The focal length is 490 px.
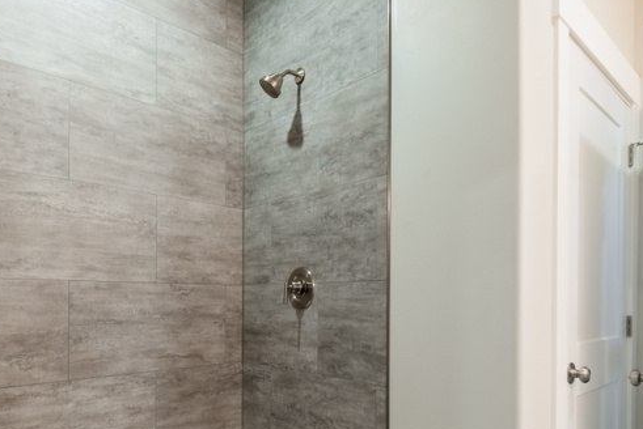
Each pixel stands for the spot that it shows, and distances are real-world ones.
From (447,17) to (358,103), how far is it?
1.35 ft

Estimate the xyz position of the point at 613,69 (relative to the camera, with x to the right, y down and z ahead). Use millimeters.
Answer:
(1097, -514, 1890)

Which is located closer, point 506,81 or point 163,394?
point 506,81

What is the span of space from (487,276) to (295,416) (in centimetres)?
103

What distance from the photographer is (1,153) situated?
176cm

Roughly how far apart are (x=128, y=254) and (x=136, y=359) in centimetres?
41

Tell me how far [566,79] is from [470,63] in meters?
0.30

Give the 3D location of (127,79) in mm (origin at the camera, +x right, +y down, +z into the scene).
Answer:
(-723, -482, 2087)

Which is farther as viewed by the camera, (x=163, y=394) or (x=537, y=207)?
(x=163, y=394)

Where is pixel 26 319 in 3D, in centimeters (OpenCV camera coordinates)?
(-98, 38, 171)

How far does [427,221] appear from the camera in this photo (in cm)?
155

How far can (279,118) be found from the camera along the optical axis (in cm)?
221

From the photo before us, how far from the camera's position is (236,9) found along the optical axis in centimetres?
251

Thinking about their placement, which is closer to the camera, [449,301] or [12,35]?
[449,301]

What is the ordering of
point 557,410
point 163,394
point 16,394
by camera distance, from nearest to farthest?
point 557,410 → point 16,394 → point 163,394

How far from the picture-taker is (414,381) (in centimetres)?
149

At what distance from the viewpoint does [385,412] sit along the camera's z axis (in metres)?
1.57

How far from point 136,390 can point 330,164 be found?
1.16 m

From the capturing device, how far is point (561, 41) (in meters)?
1.53

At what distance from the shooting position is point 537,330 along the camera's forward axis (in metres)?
1.31

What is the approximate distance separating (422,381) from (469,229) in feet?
1.62

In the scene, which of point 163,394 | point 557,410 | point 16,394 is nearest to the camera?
point 557,410

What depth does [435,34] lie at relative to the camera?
5.39ft
